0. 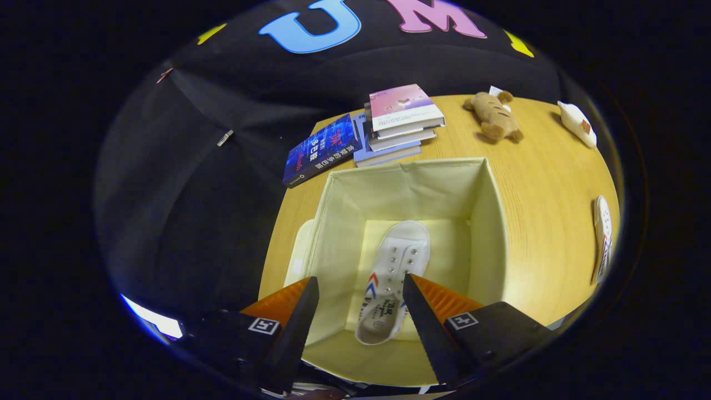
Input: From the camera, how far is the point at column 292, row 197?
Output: ~533mm
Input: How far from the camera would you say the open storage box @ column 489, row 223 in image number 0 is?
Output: ~169mm
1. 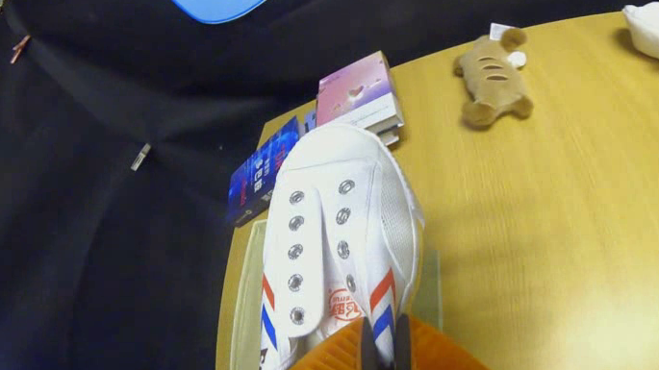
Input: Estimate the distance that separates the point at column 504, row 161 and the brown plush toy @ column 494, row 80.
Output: ~160mm
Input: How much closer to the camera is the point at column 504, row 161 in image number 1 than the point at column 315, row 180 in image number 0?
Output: 98mm
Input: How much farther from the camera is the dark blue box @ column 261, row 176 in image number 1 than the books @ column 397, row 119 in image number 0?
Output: 324mm
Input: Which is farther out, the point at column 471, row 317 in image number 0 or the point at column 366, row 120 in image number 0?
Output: the point at column 366, row 120 in image number 0
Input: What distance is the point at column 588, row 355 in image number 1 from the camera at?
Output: ~207mm
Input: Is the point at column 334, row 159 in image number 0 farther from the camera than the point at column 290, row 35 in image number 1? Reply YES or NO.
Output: NO
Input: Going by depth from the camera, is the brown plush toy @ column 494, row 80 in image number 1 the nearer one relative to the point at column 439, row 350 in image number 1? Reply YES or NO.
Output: NO
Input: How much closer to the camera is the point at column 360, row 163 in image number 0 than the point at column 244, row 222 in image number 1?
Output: 276mm
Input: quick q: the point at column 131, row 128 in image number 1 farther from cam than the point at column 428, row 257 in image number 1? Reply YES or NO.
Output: YES
